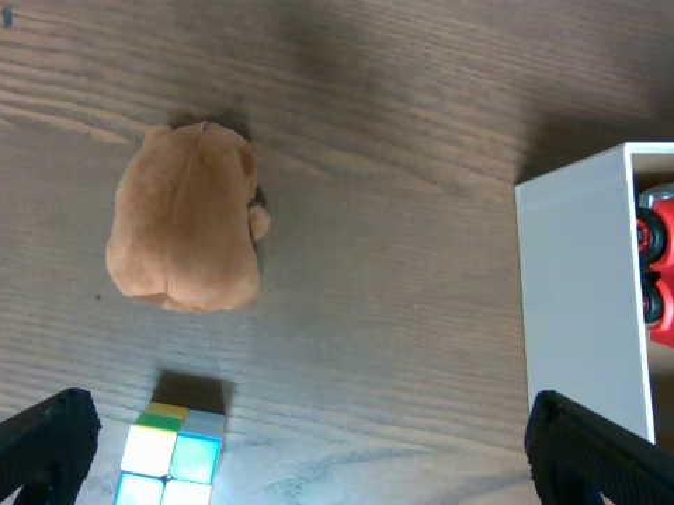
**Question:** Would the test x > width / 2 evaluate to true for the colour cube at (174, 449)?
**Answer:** No.

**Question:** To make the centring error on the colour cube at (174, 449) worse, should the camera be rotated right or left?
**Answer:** Right.

